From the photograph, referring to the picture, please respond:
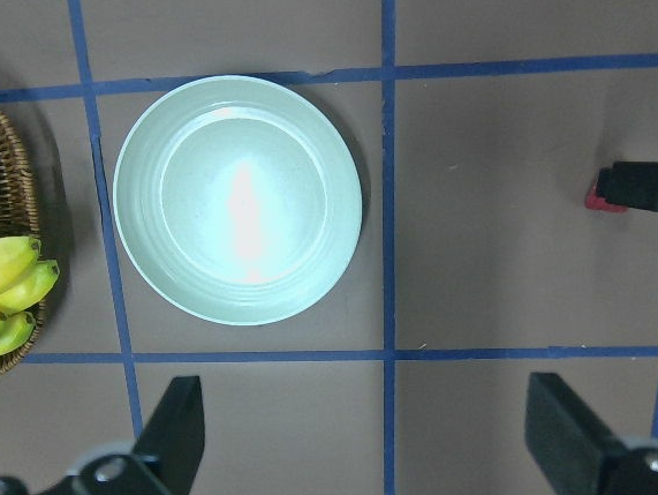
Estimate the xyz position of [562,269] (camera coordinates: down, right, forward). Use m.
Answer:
(0.018, 0.193, 0.446)

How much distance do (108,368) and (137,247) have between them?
134 mm

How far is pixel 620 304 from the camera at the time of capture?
0.45 meters

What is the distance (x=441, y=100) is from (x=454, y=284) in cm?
15.0

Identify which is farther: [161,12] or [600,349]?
[600,349]

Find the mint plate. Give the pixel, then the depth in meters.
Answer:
[131, 210], 0.434 meters

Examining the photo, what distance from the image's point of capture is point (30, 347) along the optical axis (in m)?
0.49

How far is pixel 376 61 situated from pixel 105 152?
23.0 cm

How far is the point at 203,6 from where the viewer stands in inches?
16.10

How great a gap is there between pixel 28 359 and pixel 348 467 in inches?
12.45

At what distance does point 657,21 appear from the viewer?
1.293ft

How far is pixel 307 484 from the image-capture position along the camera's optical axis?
51.6 centimetres

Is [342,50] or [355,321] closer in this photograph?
[342,50]

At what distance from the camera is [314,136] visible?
41.6 centimetres

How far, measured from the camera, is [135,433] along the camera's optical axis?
1.678ft

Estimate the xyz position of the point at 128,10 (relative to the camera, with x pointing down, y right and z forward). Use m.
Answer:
(-0.181, -0.153, 0.413)

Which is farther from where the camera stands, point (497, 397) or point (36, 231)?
point (497, 397)

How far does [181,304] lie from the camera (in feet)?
1.46
